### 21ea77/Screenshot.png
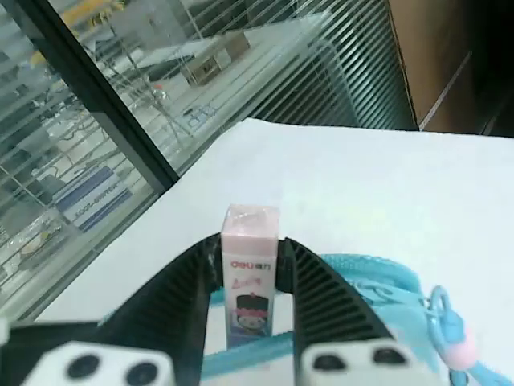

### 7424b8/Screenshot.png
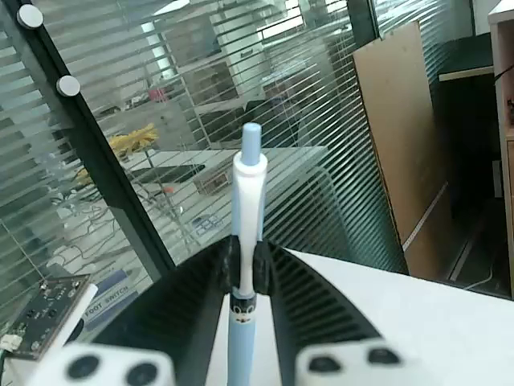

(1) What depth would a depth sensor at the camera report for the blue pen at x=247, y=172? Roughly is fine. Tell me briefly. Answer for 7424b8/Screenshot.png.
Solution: The blue pen at x=247, y=172 has a depth from the camera of 0.13 meters.
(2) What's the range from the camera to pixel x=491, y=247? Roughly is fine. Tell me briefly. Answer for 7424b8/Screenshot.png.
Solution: Relative to the camera, pixel x=491, y=247 sits at a depth of 1.47 meters.
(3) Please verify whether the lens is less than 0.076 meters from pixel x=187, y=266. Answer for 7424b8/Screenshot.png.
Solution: No
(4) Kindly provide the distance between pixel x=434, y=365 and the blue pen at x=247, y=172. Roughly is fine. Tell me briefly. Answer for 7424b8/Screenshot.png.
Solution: The 3D distance between pixel x=434, y=365 and the blue pen at x=247, y=172 comes to 0.42 meters.
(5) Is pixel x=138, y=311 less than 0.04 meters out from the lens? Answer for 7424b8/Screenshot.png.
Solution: No
